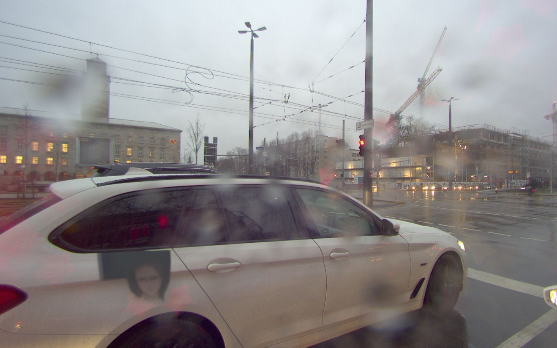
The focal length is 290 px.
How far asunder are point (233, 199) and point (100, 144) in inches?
2122

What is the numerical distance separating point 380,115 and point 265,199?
13.3 m

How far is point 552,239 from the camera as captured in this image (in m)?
6.97

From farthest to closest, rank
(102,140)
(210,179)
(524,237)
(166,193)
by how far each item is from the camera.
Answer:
(102,140)
(524,237)
(210,179)
(166,193)

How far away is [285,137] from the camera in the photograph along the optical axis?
2345 cm

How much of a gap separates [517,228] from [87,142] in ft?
178

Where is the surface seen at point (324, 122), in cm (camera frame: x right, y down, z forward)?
(232, -272, 1516)

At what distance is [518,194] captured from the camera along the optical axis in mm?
23622

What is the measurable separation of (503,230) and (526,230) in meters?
0.58

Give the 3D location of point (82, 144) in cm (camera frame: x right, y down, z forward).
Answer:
(-3187, -486, 4595)

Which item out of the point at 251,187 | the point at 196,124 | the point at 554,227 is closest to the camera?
the point at 251,187

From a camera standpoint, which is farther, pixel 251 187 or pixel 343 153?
pixel 343 153

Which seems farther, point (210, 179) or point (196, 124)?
point (196, 124)

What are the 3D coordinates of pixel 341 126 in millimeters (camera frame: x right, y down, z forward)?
(3341, -2585, 15548)

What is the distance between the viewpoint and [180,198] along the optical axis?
1.99 m

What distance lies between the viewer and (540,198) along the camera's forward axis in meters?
22.8

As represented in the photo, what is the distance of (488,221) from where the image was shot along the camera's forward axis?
31.2ft

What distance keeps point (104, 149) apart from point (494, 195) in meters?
58.3

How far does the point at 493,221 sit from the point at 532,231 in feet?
5.57

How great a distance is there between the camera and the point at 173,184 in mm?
1935

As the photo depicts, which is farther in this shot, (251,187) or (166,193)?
(251,187)

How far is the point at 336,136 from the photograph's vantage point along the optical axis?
15.3 m

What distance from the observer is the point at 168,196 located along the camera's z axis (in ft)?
6.61
